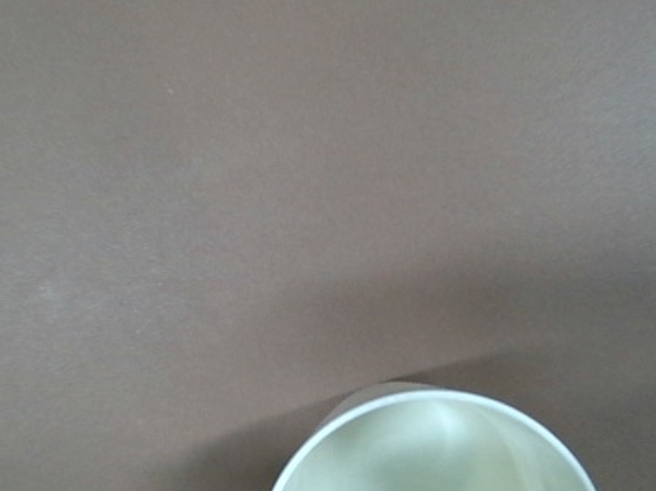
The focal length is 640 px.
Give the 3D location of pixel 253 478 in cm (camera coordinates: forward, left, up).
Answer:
(21.4, 2.6, -8.0)

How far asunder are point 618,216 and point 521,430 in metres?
0.10

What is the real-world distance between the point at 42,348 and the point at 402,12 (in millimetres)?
170

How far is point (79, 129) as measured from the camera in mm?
223

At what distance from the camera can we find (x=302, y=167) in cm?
22.2

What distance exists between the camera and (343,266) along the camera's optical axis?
0.720ft

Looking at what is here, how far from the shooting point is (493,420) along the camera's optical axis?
0.640 feet

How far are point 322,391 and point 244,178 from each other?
0.255 ft

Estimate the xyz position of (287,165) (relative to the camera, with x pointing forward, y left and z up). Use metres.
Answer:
(0.222, 0.014, 0.027)

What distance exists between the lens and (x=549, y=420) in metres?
0.21

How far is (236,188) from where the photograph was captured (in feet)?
0.73

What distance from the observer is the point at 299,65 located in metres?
0.23

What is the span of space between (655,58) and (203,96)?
0.510 feet

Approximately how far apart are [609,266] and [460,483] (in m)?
0.09

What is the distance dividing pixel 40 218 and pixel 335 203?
0.10m

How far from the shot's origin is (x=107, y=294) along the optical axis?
219 mm

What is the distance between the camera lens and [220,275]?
21.9 cm

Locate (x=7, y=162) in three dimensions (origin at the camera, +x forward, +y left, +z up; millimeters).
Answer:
(222, 112, 29)
